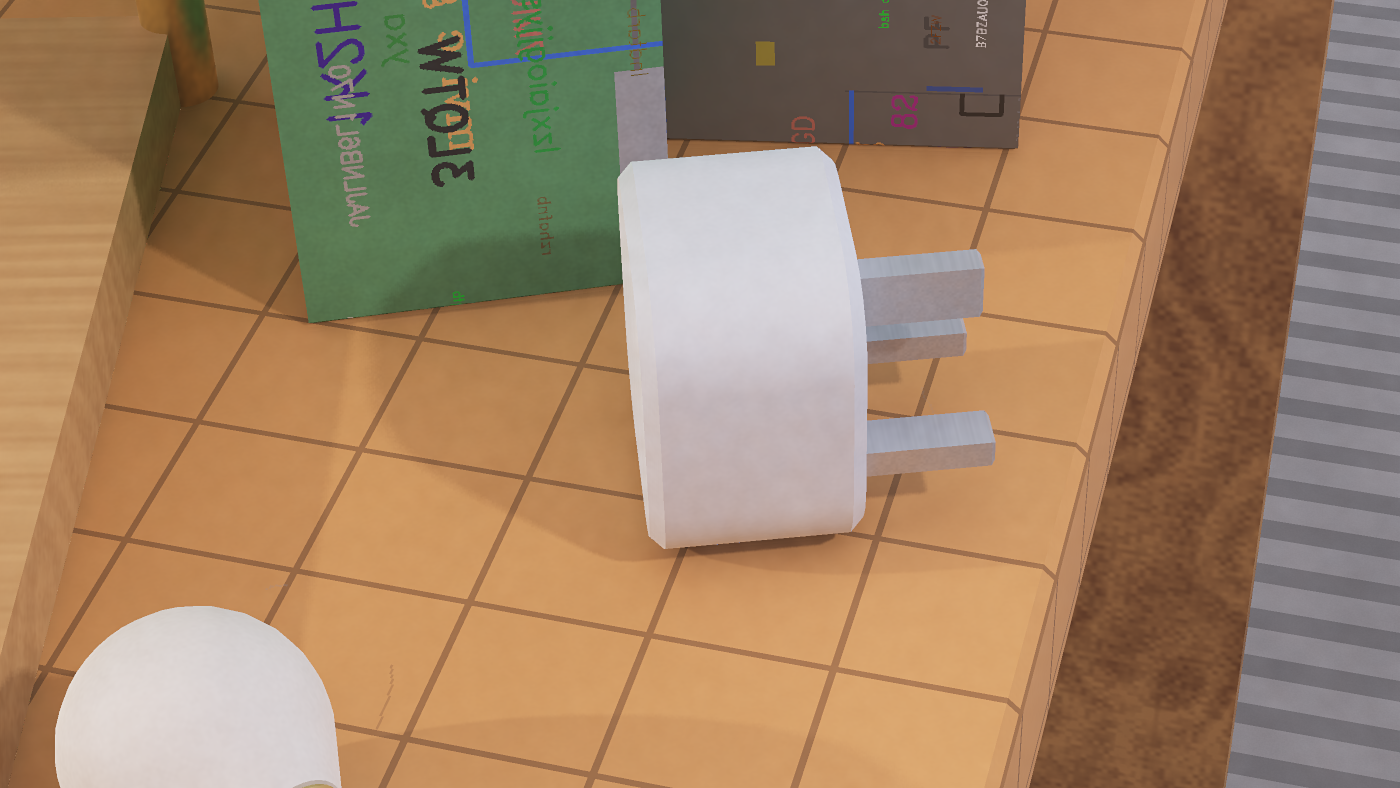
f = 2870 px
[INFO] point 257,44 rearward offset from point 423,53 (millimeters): 82
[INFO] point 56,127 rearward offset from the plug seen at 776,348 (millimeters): 80
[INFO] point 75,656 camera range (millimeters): 365
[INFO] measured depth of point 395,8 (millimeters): 380
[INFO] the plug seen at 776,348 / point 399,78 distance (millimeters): 74
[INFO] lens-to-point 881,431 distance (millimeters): 371
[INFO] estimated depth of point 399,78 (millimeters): 388
